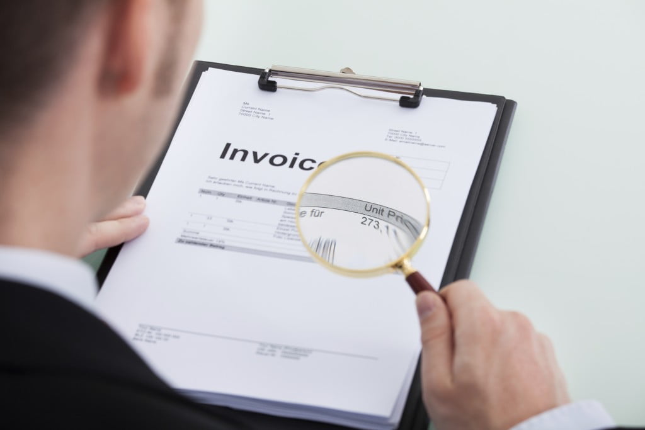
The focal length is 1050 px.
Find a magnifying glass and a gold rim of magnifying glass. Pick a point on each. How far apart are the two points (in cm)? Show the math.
Magnifying glass: pixel (365, 216), depth ~ 63.2 cm
Gold rim of magnifying glass: pixel (379, 269), depth ~ 59.9 cm
Gap across the image ~ 3.1 cm
Depth gap = 63.2 - 59.9 = 3.3 cm
Distance = sqrt(gap across the image**2 + depth gap**2) = sqrt(3.1**2 + 3.3**2) = 4.5 cm
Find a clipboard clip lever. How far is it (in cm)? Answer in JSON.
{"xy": [342, 82], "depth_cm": 75.0}
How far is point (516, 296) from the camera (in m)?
0.650
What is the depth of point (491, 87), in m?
0.769
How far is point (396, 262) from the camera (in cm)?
59.7
